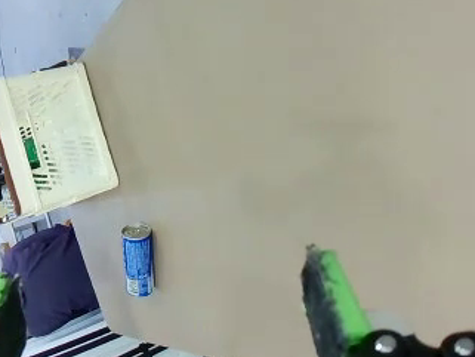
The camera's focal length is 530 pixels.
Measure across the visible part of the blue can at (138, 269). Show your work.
Actual size ≈ 13.8 cm
Opposite edges: (136, 224), (140, 297)
Apparent size = √((140 - 136)² + (297 - 224)²) = 73 px
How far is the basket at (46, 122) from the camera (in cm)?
99.3
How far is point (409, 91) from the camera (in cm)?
42.5
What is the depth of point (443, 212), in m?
0.417
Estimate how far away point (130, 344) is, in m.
1.824
